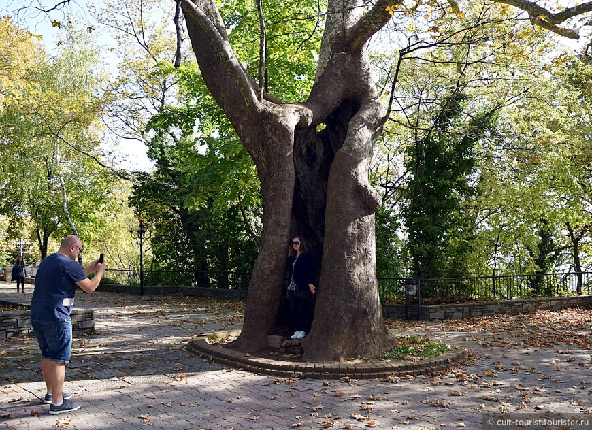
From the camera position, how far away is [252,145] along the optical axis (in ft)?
29.7

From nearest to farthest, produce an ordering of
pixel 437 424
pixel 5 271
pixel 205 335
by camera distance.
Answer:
pixel 437 424 → pixel 205 335 → pixel 5 271

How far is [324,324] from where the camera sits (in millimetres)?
8031

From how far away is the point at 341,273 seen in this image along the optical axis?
8258 mm

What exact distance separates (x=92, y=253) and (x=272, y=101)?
37847mm

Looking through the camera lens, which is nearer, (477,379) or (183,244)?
(477,379)

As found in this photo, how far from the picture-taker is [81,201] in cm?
3159

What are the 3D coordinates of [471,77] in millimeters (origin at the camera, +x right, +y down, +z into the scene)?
(5838, -4551, 17094)

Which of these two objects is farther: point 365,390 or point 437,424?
point 365,390

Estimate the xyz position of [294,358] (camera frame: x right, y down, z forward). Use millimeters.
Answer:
(-26, 2227, 7969)

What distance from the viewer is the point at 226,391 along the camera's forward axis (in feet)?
21.3

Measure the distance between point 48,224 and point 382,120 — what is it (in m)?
30.1

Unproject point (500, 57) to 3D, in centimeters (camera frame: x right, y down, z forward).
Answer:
(630, -485, 1586)

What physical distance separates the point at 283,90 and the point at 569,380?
1243cm

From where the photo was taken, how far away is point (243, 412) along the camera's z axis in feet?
18.5

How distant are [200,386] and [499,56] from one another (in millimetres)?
14358

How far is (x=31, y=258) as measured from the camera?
46.0m

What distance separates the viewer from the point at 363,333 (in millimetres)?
8117

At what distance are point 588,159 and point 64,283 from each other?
18.2 metres

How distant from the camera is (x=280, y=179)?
879 cm

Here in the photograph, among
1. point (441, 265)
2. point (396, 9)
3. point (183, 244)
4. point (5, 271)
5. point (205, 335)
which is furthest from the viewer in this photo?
point (5, 271)

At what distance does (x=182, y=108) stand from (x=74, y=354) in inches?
494

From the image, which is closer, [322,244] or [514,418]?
[514,418]
